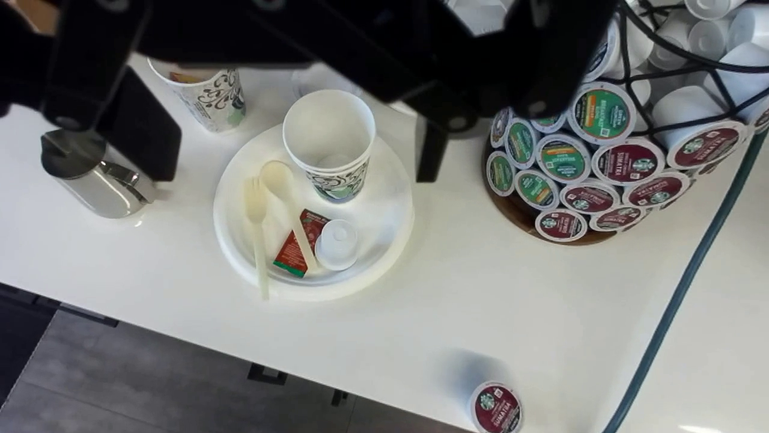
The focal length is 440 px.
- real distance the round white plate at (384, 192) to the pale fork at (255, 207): 0.148 meters
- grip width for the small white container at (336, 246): 0.046 meters
